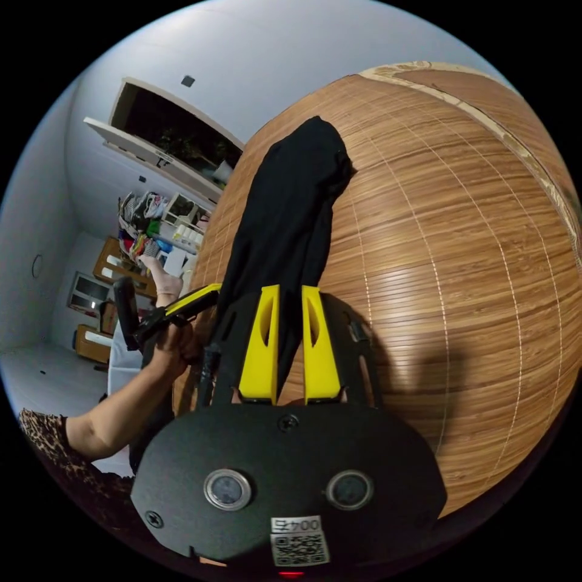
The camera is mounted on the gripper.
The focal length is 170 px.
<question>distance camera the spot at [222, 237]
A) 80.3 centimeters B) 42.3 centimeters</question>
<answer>B</answer>
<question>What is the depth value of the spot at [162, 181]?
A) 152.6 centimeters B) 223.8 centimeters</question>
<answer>A</answer>
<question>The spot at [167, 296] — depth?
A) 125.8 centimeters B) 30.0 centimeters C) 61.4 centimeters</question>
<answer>C</answer>
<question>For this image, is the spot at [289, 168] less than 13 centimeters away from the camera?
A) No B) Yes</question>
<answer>A</answer>
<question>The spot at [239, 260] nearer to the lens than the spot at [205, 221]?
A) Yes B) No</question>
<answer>A</answer>
